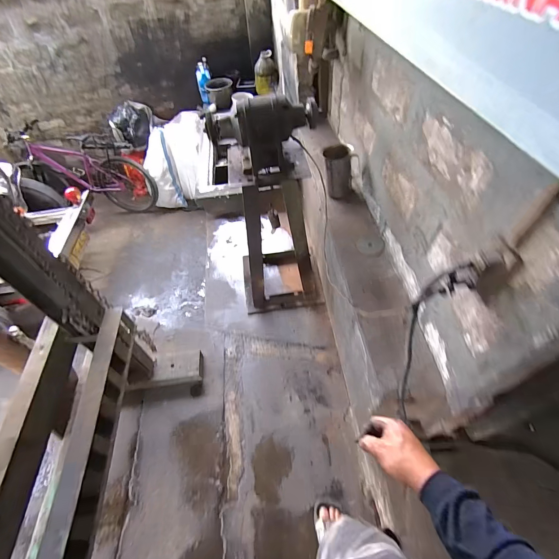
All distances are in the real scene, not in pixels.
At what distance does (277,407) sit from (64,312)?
2.956ft

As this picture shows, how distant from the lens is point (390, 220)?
1.12 m

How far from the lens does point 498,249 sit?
58.3cm

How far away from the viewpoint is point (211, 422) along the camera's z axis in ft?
4.49

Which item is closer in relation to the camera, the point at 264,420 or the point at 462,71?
the point at 462,71

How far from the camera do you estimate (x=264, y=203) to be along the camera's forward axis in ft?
4.39

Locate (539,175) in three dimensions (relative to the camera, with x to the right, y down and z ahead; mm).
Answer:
(408, -164, 494)

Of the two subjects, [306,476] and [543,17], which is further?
[306,476]

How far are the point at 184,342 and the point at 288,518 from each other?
856mm

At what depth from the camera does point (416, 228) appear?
92.6 cm

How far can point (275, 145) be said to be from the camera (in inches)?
42.64

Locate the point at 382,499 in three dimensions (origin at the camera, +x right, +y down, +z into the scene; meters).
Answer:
(0.331, 0.709, 1.033)

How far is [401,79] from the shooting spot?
0.89 metres

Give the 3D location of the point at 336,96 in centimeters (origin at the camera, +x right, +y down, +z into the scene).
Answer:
(29.2, -93.4, 156.8)

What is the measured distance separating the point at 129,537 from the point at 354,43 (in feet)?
6.77

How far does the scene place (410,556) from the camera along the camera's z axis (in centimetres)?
92.0

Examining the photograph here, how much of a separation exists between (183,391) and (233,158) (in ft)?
3.45

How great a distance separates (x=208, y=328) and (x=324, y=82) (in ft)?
4.84

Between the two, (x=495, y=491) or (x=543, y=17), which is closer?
(x=543, y=17)

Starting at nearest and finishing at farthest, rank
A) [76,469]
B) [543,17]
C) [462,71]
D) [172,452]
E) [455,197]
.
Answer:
1. [543,17]
2. [462,71]
3. [455,197]
4. [76,469]
5. [172,452]

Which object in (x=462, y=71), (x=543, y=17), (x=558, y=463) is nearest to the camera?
(x=543, y=17)

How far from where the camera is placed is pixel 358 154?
1.33m

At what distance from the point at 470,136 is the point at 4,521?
142.6 cm
